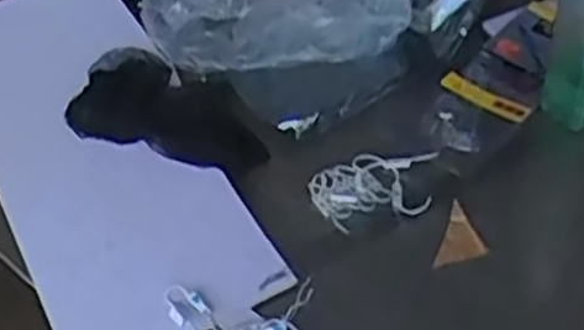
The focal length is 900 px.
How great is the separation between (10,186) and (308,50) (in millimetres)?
324

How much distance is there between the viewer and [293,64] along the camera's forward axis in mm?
929

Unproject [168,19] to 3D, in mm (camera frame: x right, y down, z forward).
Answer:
(-128, -151, 926)

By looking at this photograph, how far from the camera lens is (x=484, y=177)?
2.875 ft

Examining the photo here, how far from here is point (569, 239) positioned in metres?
0.855

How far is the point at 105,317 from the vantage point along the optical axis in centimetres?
76.8

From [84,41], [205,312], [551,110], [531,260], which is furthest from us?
[84,41]

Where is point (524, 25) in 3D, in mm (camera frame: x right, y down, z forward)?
(264, -159, 1040)

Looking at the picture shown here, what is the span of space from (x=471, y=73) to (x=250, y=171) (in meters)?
0.261

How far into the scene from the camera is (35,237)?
0.817 m

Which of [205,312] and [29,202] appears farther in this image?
[29,202]

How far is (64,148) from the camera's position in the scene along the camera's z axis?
0.878 m

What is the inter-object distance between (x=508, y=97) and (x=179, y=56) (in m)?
0.341

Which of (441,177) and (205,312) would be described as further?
(441,177)

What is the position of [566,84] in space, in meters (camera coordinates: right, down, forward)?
(0.264, -0.078, 0.885)

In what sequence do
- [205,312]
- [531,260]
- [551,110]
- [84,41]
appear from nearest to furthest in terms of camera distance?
[205,312] → [531,260] → [551,110] → [84,41]

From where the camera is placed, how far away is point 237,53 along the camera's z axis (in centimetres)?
94.1

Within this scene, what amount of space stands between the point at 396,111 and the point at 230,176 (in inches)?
7.13

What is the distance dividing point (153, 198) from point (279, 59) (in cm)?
20.3

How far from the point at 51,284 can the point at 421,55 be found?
1.513ft

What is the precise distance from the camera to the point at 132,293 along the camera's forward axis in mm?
781

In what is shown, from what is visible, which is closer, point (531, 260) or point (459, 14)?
point (531, 260)

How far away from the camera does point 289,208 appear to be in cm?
86.5
